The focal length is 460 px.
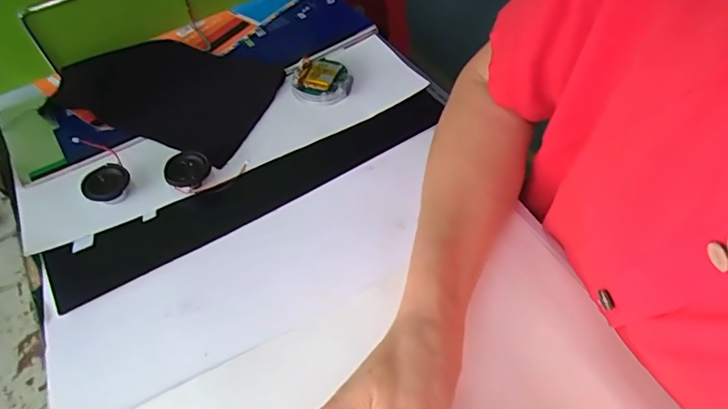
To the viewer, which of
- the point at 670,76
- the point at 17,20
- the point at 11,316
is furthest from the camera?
the point at 17,20

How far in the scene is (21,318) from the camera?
0.336 metres

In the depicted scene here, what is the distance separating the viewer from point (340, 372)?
322 mm

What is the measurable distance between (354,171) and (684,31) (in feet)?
0.819

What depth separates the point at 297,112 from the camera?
1.441 ft

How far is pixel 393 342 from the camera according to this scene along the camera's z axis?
9.68 inches

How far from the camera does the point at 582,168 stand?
0.258m

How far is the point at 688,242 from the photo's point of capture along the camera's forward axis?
0.207 m

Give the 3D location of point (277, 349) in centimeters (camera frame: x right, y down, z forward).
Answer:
(-6.0, 10.0, 31.9)

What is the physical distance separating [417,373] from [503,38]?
9.55 inches

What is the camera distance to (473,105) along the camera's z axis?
1.197ft

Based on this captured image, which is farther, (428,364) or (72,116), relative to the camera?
(72,116)

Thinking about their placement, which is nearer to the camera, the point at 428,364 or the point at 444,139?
the point at 428,364

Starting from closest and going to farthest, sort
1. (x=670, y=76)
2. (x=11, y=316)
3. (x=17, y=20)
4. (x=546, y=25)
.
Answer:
(x=670, y=76)
(x=546, y=25)
(x=11, y=316)
(x=17, y=20)

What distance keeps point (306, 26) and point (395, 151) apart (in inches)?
9.07

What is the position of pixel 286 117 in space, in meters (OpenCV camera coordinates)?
(-0.074, -0.083, 0.438)

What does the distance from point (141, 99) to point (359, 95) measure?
22.4 cm

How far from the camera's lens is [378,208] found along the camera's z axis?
0.380m

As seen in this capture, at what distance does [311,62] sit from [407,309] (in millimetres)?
290

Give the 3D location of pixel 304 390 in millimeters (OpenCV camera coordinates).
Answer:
(-41, 127, 315)

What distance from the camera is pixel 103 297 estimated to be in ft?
1.093

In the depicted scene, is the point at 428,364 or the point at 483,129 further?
the point at 483,129

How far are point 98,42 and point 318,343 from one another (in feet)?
1.375
